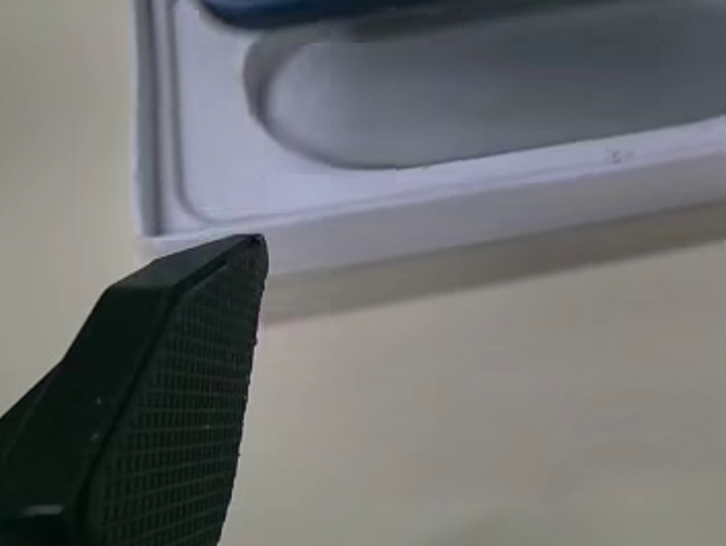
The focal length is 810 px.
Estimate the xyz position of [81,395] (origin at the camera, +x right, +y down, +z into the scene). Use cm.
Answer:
(-2.2, 0.9, 6.7)

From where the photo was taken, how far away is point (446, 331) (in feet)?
0.550

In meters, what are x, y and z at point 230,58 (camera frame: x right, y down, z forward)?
(-0.034, -0.056, 0.210)

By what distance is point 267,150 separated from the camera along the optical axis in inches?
7.65

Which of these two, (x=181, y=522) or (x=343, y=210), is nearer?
(x=181, y=522)

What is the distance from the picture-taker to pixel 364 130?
0.195m

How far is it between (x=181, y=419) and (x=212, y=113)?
138 millimetres

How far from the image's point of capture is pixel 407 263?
0.177m

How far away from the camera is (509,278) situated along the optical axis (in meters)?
0.173

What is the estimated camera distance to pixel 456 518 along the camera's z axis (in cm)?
14.4

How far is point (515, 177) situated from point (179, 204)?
0.250ft

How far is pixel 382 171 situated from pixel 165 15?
0.081 metres

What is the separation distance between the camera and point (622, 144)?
7.07 inches

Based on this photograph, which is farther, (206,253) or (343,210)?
(343,210)

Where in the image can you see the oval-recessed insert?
(513, 95)

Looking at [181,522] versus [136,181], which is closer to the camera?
[181,522]

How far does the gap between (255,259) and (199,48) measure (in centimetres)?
12.9

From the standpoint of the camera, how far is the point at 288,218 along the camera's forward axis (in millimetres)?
174
